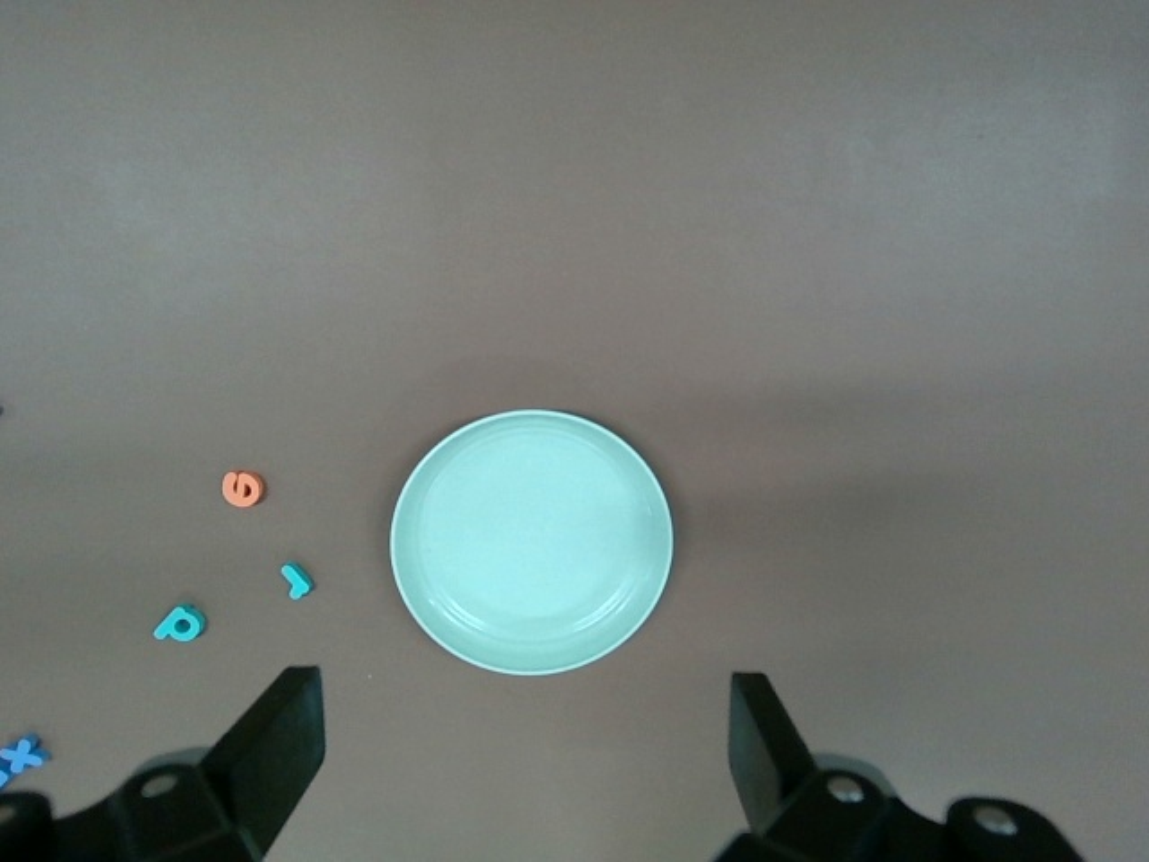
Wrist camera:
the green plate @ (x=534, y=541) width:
0.20 m
